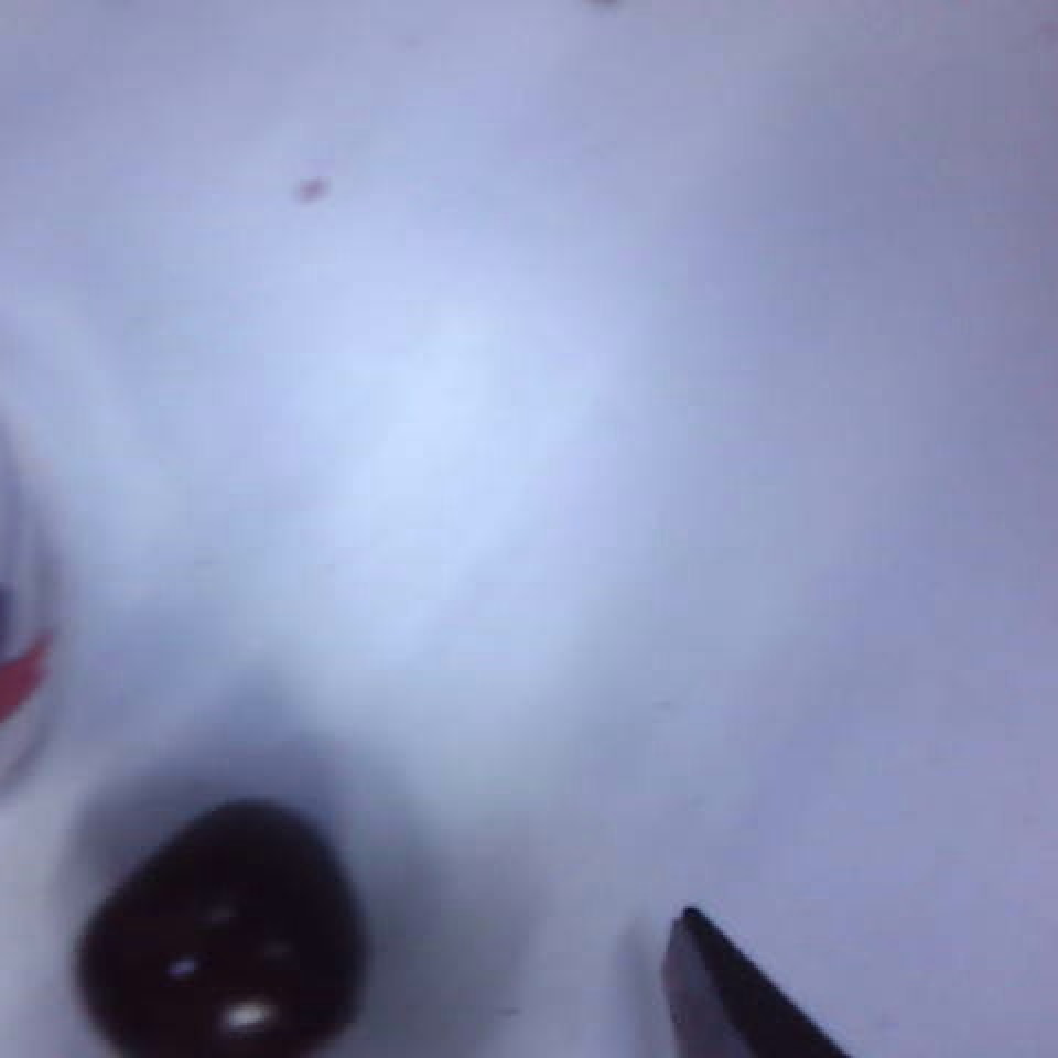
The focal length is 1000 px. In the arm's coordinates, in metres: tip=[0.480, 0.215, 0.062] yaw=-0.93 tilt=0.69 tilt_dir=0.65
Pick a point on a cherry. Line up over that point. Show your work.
Cherry: pixel (221, 929)
Spot straight below the gripper: (296, 899)
Offset right in the image ~ -0.007 m
Offset up in the image ~ -0.002 m
Image right, in the arm's axes = (cos(yaw), sin(yaw)) = (cos(-0.93), sin(-0.93)) = (0.598, -0.802)
Image up, in the arm's axes = (-sin(yaw), cos(yaw)) = (0.802, 0.598)
Move = offset right * image right + offset up * image up = -0.007 * (0.598, -0.802) + (-0.002) * (0.802, 0.598) = (-0.006, 0.004) m
Target = tip + move = (0.480, 0.215) + (-0.006, 0.004) = (0.474, 0.219) m
Length of the move = sqrt((-0.006)**2 + 0.004**2) = 0.007 m
Lined up before the move (within 0.02 m)? 0.007 < 0.02, so yes
